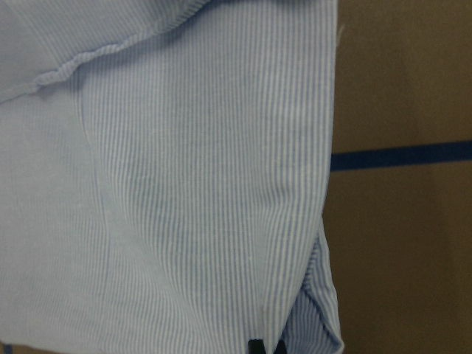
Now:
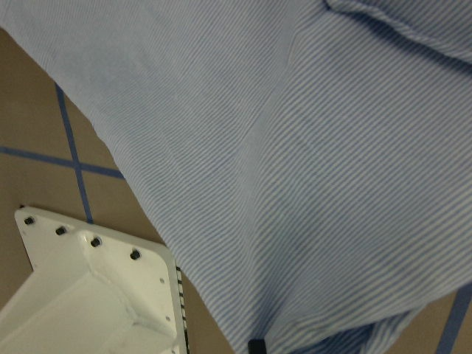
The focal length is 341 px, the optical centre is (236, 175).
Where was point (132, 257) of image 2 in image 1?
out of view
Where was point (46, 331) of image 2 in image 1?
out of view
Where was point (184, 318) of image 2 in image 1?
out of view
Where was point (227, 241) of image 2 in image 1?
out of view
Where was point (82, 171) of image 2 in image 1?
out of view
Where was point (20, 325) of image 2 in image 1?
out of view
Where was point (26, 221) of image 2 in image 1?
out of view
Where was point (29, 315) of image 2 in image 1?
out of view
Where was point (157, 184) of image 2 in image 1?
out of view
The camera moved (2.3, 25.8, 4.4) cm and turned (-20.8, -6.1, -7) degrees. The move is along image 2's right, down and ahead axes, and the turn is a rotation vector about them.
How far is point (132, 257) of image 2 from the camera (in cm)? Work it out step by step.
In image 1: out of view, so can't triangulate
Estimated depth ≈ 37.6 cm
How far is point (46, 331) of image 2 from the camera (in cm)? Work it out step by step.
In image 1: out of view, so can't triangulate
Estimated depth ≈ 36.9 cm
